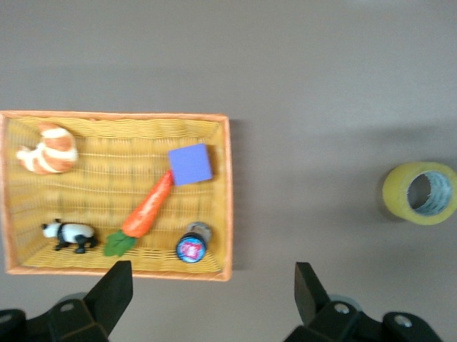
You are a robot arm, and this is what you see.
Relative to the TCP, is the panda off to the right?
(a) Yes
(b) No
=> b
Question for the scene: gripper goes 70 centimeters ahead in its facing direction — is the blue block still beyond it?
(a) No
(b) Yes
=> a
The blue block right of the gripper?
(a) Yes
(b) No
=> b
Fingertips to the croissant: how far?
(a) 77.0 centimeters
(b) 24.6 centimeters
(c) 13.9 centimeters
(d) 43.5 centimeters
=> d
